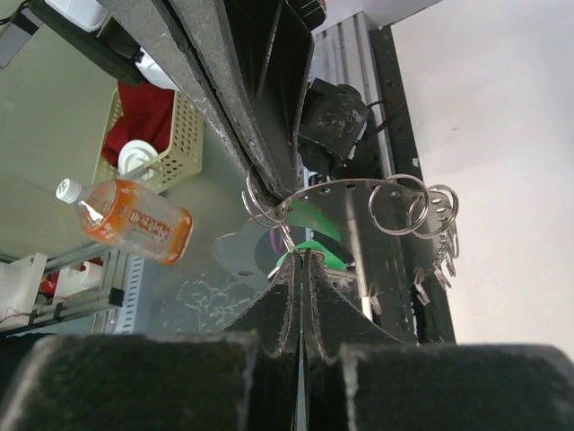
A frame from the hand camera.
Does point <6, 56> lie beyond 40 centimeters of the camera? yes
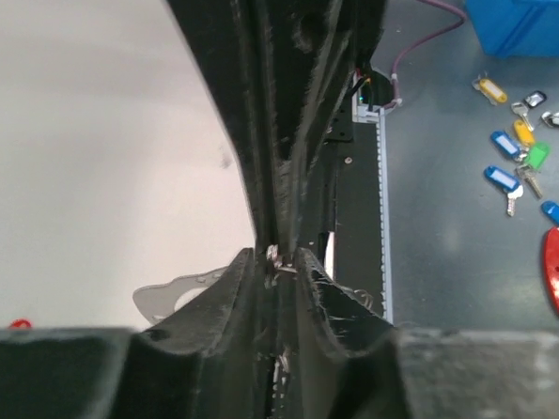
Does point <455, 45> lie beyond 30 centimeters of the camera? yes
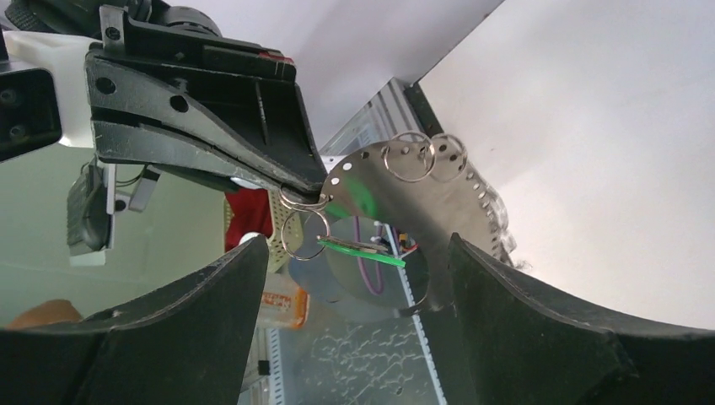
Does point <44, 286> lie beyond 70 centimeters of the camera? yes
